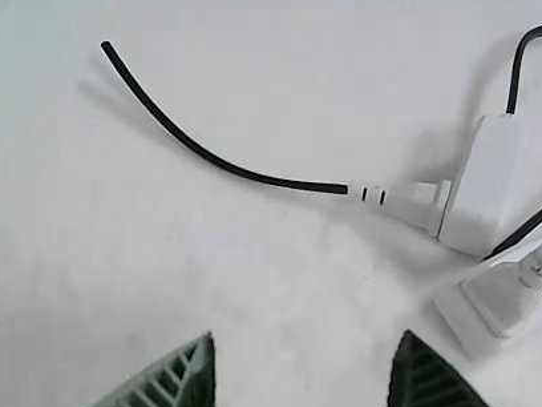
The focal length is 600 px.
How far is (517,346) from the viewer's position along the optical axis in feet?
0.717

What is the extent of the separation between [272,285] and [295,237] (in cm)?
2.3

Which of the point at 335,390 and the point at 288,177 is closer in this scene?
the point at 335,390

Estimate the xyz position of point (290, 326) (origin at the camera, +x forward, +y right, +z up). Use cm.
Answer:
(22.0, 0.7, -4.6)

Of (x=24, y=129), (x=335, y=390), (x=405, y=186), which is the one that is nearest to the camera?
(x=335, y=390)

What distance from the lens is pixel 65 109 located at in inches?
10.68

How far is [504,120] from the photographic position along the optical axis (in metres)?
0.235

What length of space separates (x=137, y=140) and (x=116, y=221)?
0.134 feet

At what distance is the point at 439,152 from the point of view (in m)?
0.262

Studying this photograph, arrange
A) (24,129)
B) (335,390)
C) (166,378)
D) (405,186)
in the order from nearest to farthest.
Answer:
1. (166,378)
2. (335,390)
3. (405,186)
4. (24,129)

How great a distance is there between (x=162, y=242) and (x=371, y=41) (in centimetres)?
14.2

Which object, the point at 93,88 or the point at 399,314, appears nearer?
the point at 399,314

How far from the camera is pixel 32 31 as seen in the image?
0.296m

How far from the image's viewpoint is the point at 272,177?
25.0cm

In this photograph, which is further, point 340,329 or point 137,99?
point 137,99

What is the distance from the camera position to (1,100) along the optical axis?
273 mm

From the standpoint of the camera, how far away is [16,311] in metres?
0.221

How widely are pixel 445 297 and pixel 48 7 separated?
0.771 ft

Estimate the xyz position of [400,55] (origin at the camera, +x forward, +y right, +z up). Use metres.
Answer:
(0.291, 0.061, 0.069)

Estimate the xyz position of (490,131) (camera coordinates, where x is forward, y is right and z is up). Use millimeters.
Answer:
(233, 83, 27)

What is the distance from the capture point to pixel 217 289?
8.96 inches

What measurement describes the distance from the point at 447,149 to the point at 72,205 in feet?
0.525
